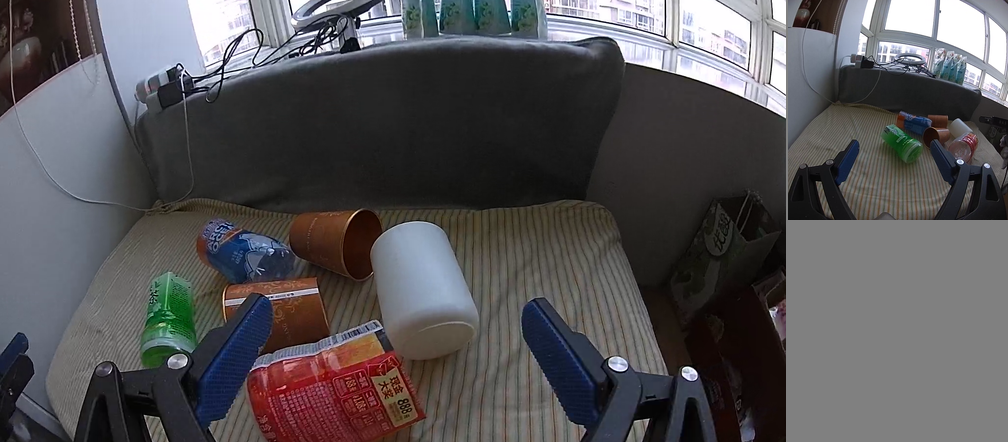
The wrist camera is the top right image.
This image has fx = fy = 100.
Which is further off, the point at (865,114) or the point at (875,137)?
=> the point at (865,114)
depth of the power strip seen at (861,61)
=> about 46.0 centimeters
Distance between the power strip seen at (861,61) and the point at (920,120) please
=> about 39.4 centimeters
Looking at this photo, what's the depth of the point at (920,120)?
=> about 35.4 centimeters
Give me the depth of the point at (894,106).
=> about 53.0 centimeters
